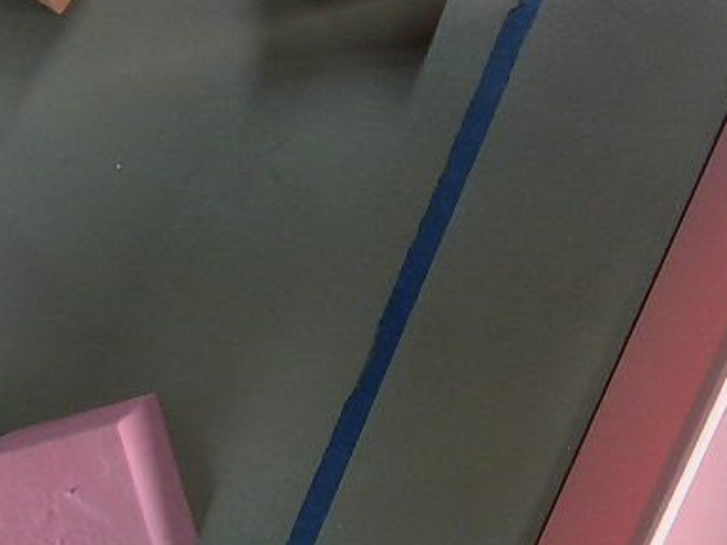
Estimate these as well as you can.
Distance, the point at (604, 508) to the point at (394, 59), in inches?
Close to 6.9 in.
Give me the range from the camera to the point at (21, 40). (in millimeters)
Maybe 328 mm.
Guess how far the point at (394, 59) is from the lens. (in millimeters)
Estimated at 333 mm.
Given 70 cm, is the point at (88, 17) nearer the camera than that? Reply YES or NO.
YES.
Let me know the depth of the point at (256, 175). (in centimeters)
Estimated at 33.1 cm.
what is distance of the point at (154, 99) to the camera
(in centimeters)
Approximately 33.0 cm.
